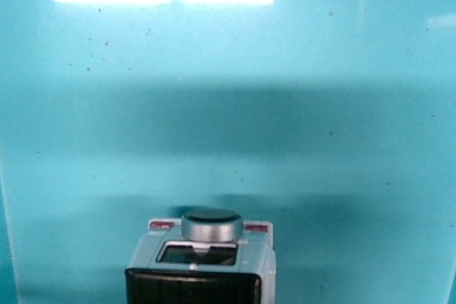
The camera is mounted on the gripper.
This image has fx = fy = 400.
End to end, the round grey knob located at (202,224) spans about 22 mm.
Looking at the round grey knob located at (202,224) and the cyan plastic bin located at (350,92), the camera sits closer to the round grey knob.
